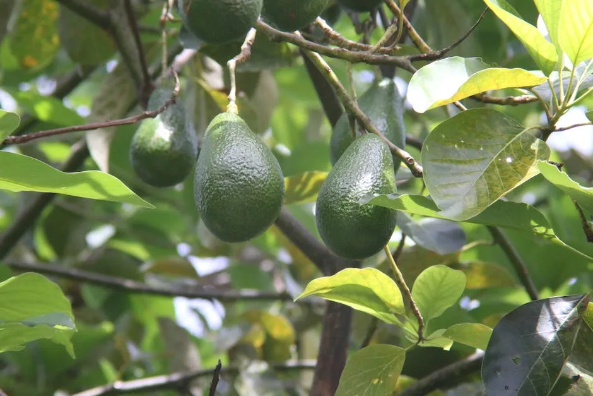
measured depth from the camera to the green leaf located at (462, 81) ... 92.5 cm
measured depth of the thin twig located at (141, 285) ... 156.6 cm
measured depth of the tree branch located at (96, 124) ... 101.1 cm
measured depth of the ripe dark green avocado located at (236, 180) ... 92.6 cm
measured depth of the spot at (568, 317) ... 94.5 cm
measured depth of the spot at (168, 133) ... 113.5 cm
